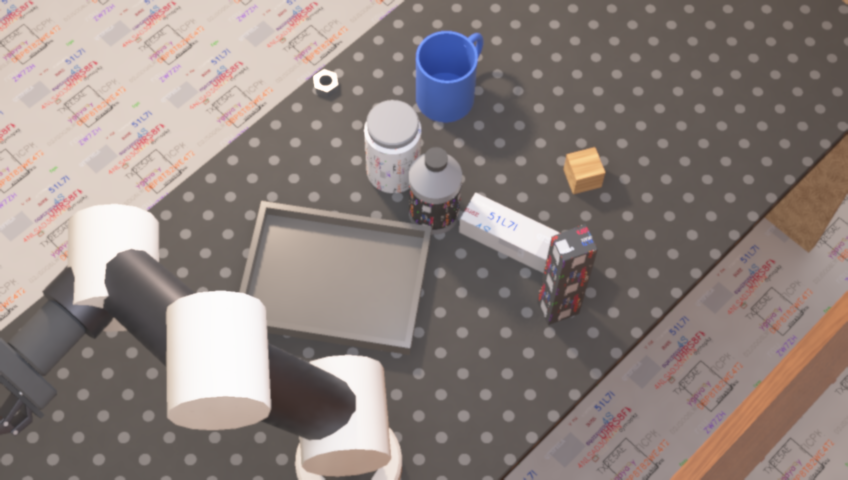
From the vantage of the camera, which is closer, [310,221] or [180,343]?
[180,343]

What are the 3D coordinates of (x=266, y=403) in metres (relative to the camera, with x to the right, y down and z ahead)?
(-0.153, 0.159, 1.347)

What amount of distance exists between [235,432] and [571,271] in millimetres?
475

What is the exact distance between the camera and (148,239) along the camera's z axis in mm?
1522

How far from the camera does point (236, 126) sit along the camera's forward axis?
8.918 ft

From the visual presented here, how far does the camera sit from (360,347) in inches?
71.54

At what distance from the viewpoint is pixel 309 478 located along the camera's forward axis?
5.587 feet

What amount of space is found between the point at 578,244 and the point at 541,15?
1.692 feet

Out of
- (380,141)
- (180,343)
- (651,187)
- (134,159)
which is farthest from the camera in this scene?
(134,159)

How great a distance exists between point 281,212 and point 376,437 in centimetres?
46.7

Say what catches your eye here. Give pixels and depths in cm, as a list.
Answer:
- block [584,170]: 189.0 cm

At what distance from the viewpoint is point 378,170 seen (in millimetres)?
1865

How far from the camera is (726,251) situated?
6.190ft

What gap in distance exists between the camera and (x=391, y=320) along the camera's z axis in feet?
6.01

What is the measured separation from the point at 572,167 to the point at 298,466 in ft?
1.81

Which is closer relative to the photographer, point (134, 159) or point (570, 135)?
point (570, 135)

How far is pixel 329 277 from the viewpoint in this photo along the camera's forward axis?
185.7 cm

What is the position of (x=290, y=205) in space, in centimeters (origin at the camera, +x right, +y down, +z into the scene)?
(-18.1, -4.7, 187.9)
